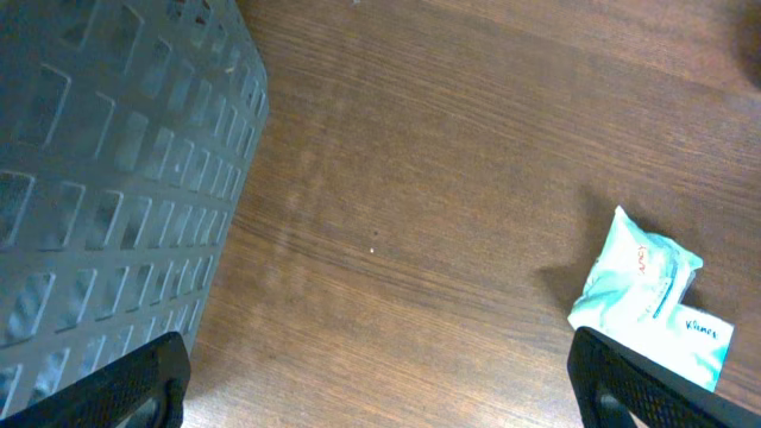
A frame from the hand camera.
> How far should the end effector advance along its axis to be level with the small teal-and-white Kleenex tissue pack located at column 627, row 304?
6.7 in
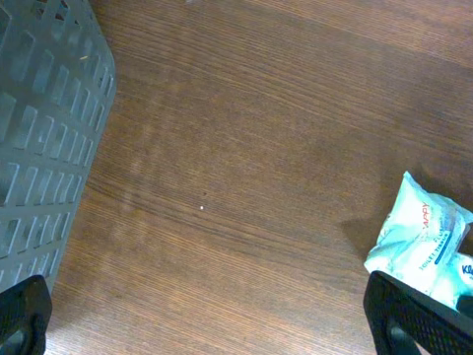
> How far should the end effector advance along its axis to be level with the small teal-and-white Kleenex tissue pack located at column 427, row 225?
7.2 in
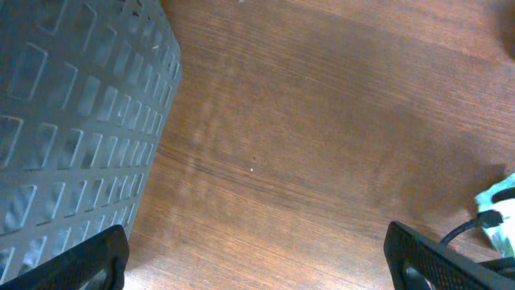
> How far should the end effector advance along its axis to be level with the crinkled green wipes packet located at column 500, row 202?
4.9 in
